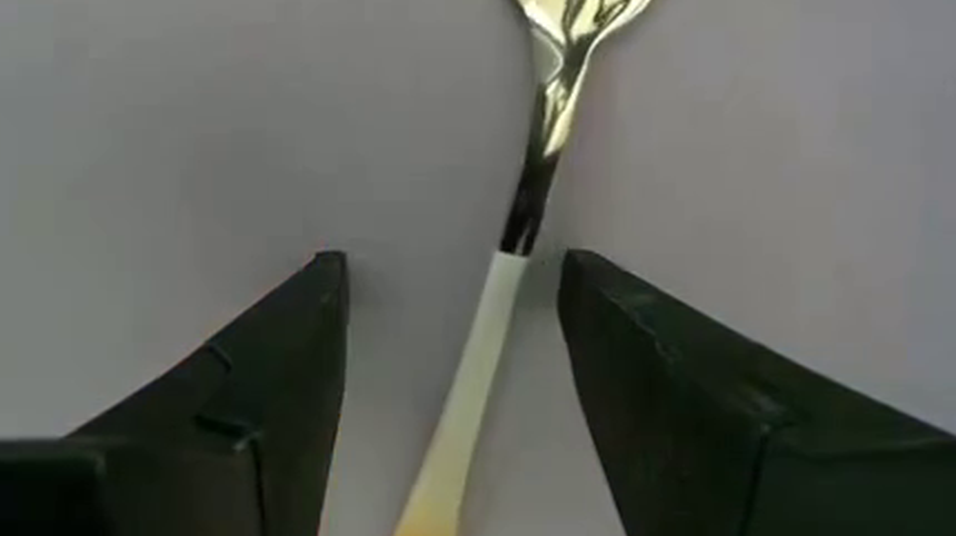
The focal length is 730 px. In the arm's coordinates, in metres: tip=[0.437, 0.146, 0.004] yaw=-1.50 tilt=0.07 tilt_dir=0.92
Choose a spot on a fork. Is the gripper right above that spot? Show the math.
Fork: at (554, 87)
Spot straight below the gripper: (474, 262)
Offset right in the picture ≈ 0.011 m
Offset up in the picture ≈ 0.029 m
Picture right, in the arm's axes = (cos(yaw), sin(yaw)) = (cos(-1.50), sin(-1.50)) = (0.071, -0.997)
Picture up, in the arm's axes = (-sin(yaw), cos(yaw)) = (0.997, 0.071)
Move = offset right · picture right + offset up · picture up = 0.011 · (0.071, -0.997) + 0.029 · (0.997, 0.071) = (0.030, -0.009) m
Goal = tip + move = (0.437, 0.146) + (0.030, -0.009) = (0.467, 0.137) m
Distance to move = √(0.030² + (-0.009)²) = 0.031 m
Lined up (within 0.02 m)? 0.031 ≥ 0.02, so no
